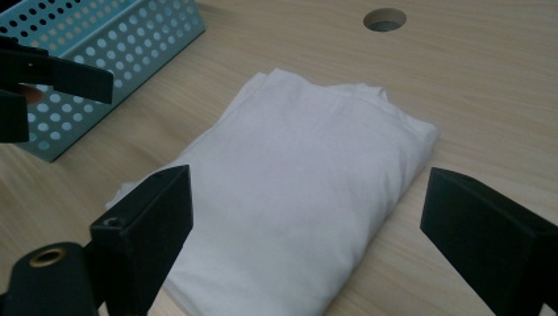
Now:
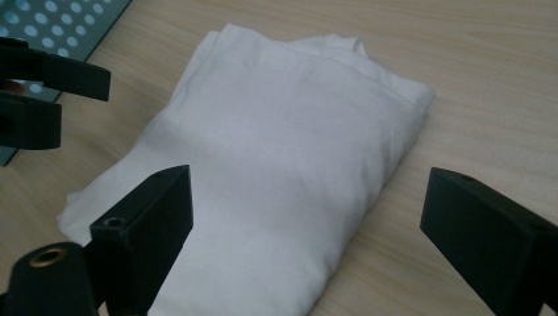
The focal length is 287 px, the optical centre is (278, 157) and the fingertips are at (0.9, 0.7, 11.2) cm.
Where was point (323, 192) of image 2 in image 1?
[351, 196]
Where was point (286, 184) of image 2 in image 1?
[319, 190]
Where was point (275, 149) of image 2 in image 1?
[311, 162]
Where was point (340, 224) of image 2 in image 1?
[365, 221]
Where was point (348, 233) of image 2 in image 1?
[370, 231]
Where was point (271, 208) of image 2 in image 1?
[306, 208]
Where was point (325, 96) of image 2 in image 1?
[356, 125]
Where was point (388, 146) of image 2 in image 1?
[405, 165]
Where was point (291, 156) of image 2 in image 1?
[325, 168]
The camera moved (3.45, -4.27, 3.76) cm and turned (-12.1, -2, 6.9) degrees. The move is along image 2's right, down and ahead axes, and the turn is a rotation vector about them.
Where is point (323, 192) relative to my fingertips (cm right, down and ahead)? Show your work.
Same point in image 1: (351, 196)
Lens distortion: small
With the camera's turn undone = (351, 196) rotated by (12.1, 2, -6.9) degrees = (362, 126)
Disparity in y = 126 - 192 = -66 px
Pixels from centre = 126 - 157 = -31 px
Depth = (focal length × move down - pixels from centre × move ahead) / disparity = (287 × (-4.27) - (-31) × 3.76) / (-66) = (-1225.49 - (-116.56)) / (-66) = -1108.93 / (-66) = 16.8 cm
Right of the camera = (x - centre x) × depth / focal length = (323 - 278) × 16.8 / 287 = 2.6 cm
Down from the camera = (y - centre y) × depth / focal length = (192 - 157) × 16.8 / 287 = 2.0 cm
From the fingertips = (right, down, depth) - fingertips = (2.6, 2.0, 16.8) - (0.9, 0.7, 11.2) = (1.7, 1.3, 5.6) cm
Between the fingers? no
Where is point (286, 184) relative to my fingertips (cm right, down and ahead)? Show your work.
Same point in image 1: (319, 190)
Lens distortion: small
With the camera's turn undone = (319, 190) rotated by (12.1, 2, -6.9) degrees = (329, 123)
Disparity in y = 123 - 184 = -61 px
Pixels from centre = 123 - 157 = -34 px
Depth = (focal length × move down - pixels from centre × move ahead) / disparity = (287 × (-4.27) - (-34) × 3.76) / (-61) = (-1225.49 - (-127.84)) / (-61) = -1097.65 / (-61) = 18.0 cm
Right of the camera = (x - centre x) × depth / focal length = (286 - 278) × 18.0 / 287 = 0.5 cm
Down from the camera = (y - centre y) × depth / focal length = (184 - 157) × 18.0 / 287 = 1.7 cm
From the fingertips = (right, down, depth) - fingertips = (0.5, 1.7, 18.0) - (0.9, 0.7, 11.2) = (-0.4, 1.0, 6.8) cm
Between the fingers? no
